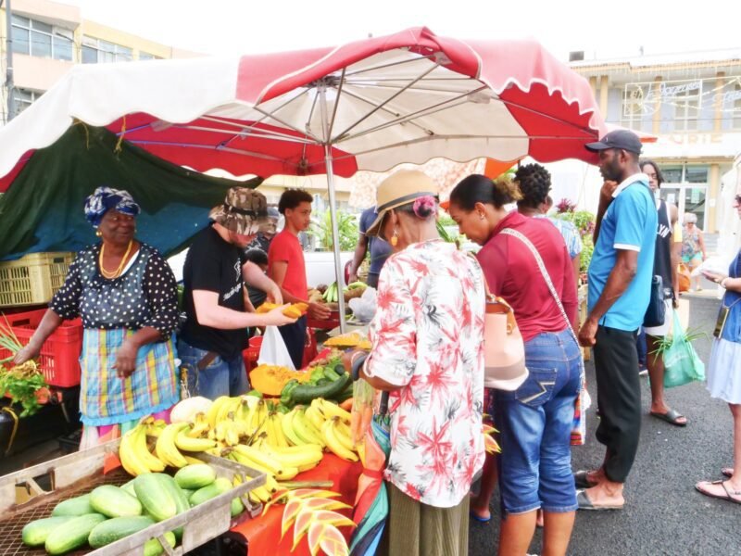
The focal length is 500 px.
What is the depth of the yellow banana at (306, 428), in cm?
229.9
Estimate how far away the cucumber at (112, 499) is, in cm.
157.7
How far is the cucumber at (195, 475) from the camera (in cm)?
174.2
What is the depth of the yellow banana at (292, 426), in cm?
229.3
